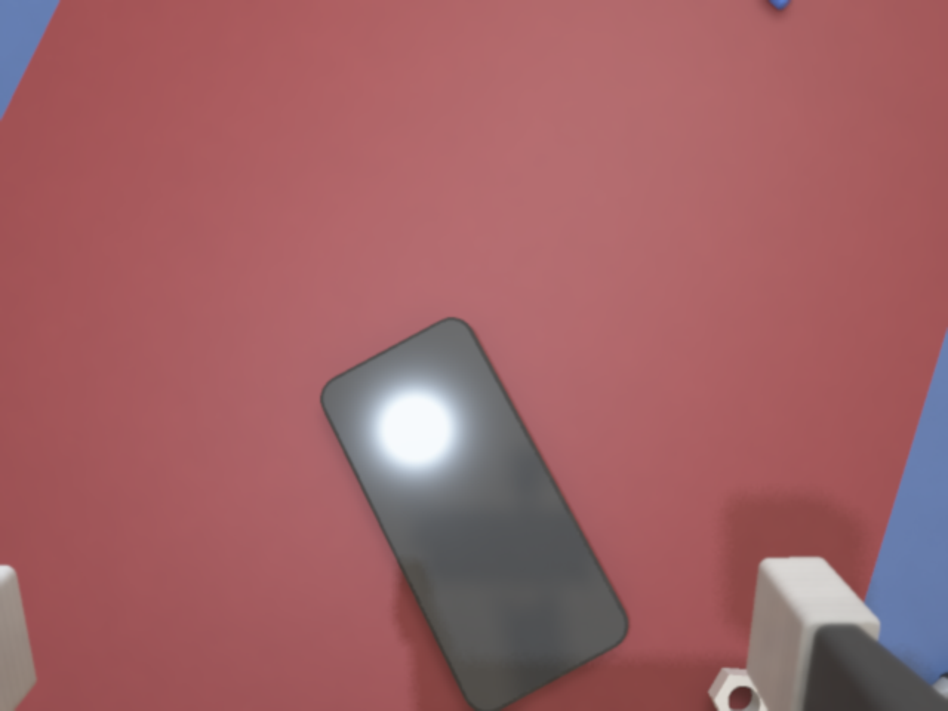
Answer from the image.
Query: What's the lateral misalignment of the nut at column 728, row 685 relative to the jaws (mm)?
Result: 113 millimeters to the right
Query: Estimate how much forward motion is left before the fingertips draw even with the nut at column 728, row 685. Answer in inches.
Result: 5.4 inches
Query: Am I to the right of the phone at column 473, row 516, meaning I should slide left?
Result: Nope
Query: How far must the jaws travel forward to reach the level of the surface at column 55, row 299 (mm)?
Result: 237 millimeters
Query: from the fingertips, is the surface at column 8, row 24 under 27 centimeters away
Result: Nope
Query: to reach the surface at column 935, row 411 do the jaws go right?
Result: Yep
